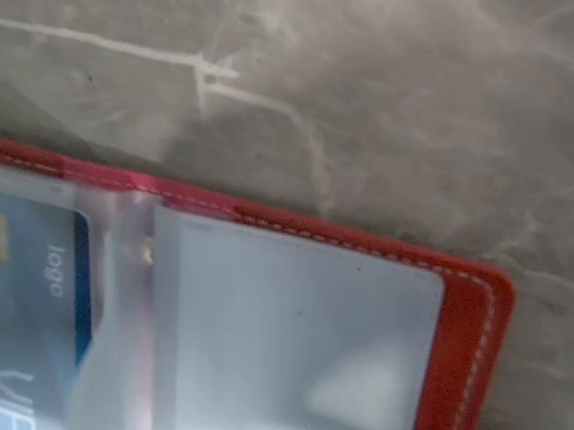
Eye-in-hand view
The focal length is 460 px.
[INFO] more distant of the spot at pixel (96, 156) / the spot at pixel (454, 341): spot at pixel (96, 156)
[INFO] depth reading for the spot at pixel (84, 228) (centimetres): 10.7
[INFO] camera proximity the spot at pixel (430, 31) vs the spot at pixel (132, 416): spot at pixel (430, 31)
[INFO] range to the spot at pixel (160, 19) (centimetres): 9.8
